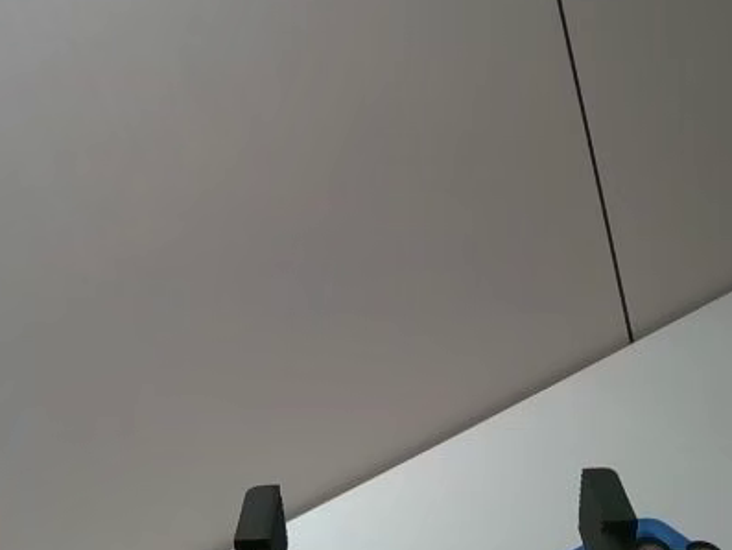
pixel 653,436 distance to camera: 54.0 centimeters.
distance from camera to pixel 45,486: 48.8 centimeters.
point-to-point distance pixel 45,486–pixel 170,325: 13.2 centimeters.
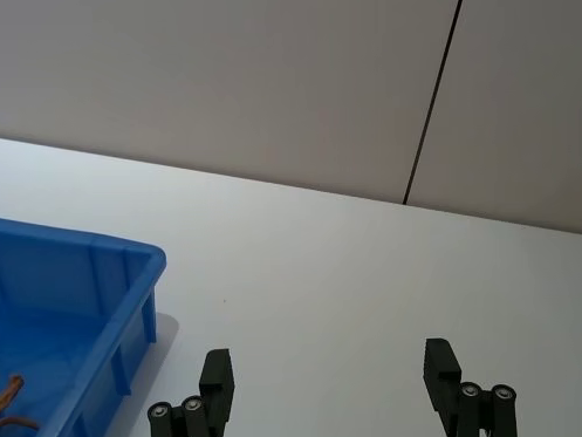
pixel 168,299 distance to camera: 37.5 centimeters.
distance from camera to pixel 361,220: 50.0 centimeters.
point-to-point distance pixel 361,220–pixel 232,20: 24.3 centimeters.
